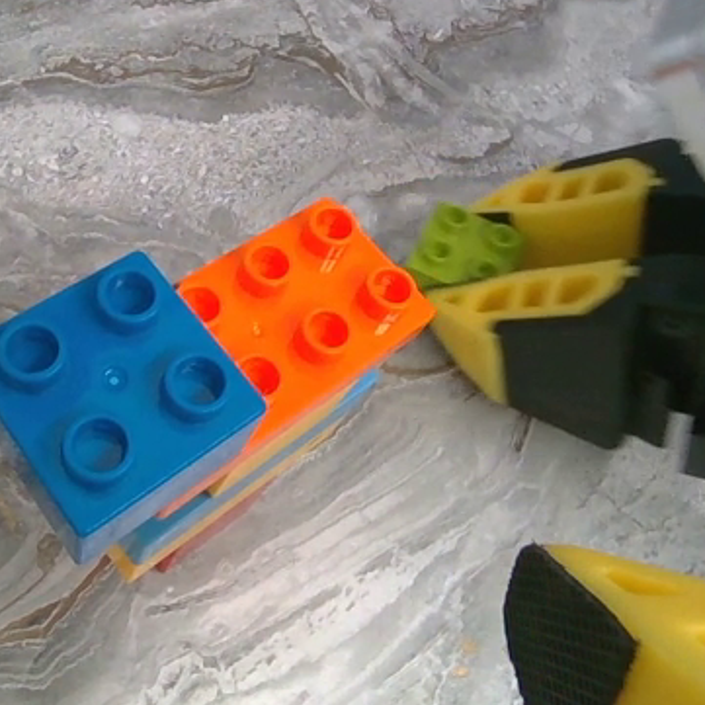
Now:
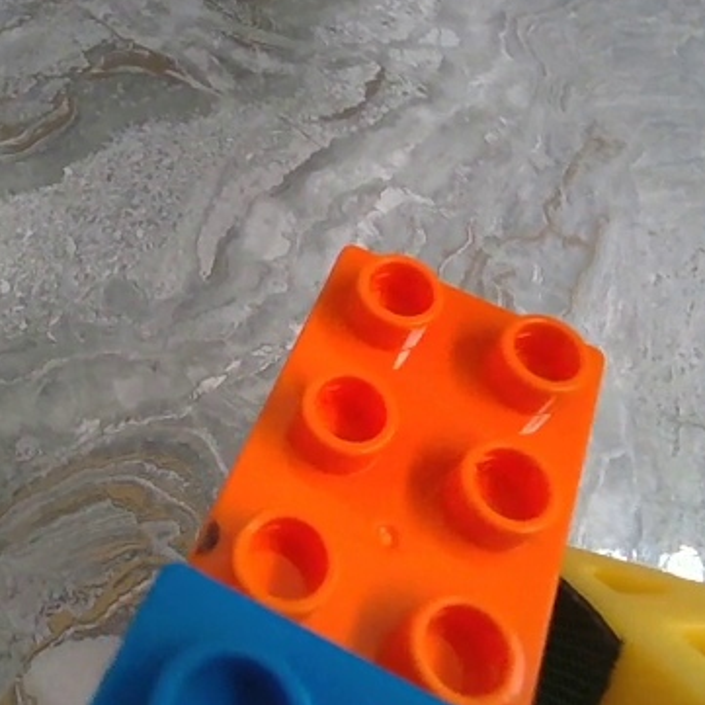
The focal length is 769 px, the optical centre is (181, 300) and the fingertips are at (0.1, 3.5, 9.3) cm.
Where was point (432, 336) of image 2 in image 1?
[344, 259]
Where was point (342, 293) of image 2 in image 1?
[308, 218]
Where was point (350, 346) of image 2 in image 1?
[291, 240]
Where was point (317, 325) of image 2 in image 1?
[281, 225]
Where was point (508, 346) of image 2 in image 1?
[373, 275]
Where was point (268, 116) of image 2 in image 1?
[397, 137]
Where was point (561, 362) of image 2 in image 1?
[401, 294]
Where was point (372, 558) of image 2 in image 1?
[241, 331]
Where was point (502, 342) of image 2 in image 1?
[372, 272]
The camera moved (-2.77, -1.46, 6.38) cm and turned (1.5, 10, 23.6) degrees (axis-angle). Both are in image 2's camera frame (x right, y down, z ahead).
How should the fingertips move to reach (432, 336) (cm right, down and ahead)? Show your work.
Same point in image 1: (344, 259)
Lens distortion: small
Without the rotation = (344, 259) rotated by (-1.5, -10, -23.6) degrees = (186, 246)
Disparity in x = 186 - 432 = -246 px
Pixels from centre = 186 - 181 = 5 px
Depth = (focal length * move right - pixels from centre * move ahead) / disparity = (769 * (-2.77) - 5 * 6.38) / (-246) = (-2130.13 - 31.9) / (-246) = -2162.03 / (-246) = 8.8 cm
Right of the camera = (x - centre x) * depth / focal length = (432 - 181) * 8.8 / 769 = 2.9 cm
Down from the camera = (y - centre y) * depth / focal length = (336 - 300) * 8.8 / 769 = 0.4 cm
Offset = (right, down, depth) - fingertips = (2.9, 0.4, 8.8) - (0.1, 3.5, 9.3) = (2.8, -3.1, -0.5) cm
Between the fingers? no
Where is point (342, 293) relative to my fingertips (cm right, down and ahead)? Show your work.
Same point in image 1: (308, 218)
Lens distortion: small
Without the rotation = (308, 218) rotated by (-1.5, -10, -23.6) degrees = (138, 222)
Disparity in x = 138 - 342 = -204 px
Pixels from centre = 138 - 181 = -43 px
Depth = (focal length * move right - pixels from centre * move ahead) / disparity = (769 * (-2.77) - (-43) * 6.38) / (-204) = (-2130.13 - (-274.34)) / (-204) = -1855.79 / (-204) = 9.1 cm
Right of the camera = (x - centre x) * depth / focal length = (342 - 181) * 9.1 / 769 = 1.9 cm
Down from the camera = (y - centre y) * depth / focal length = (293 - 300) * 9.1 / 769 = -0.1 cm
Offset = (right, down, depth) - fingertips = (1.9, -0.1, 9.1) - (0.1, 3.5, 9.3) = (1.8, -3.6, -0.2) cm
Between the fingers? no
